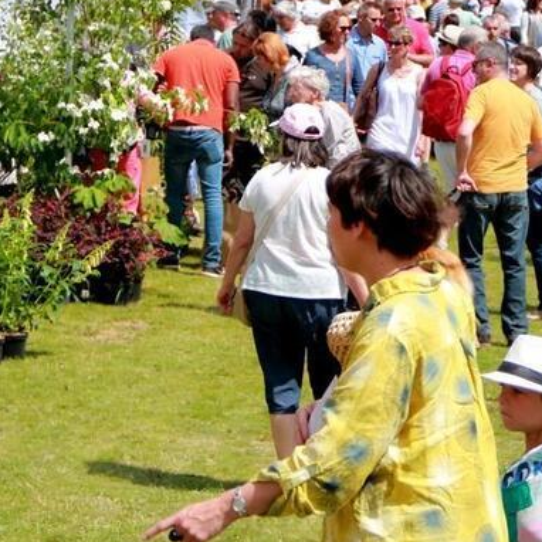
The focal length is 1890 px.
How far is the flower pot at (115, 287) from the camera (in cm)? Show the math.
Edge pixels: (87, 285), (142, 285)
Real size ≈ 35.9 cm
Apparent size = 142 − 87 = 55 px
Depth = focal length × real size / apparent size = 1890 × 35.9 / 55 = 1233.7 cm
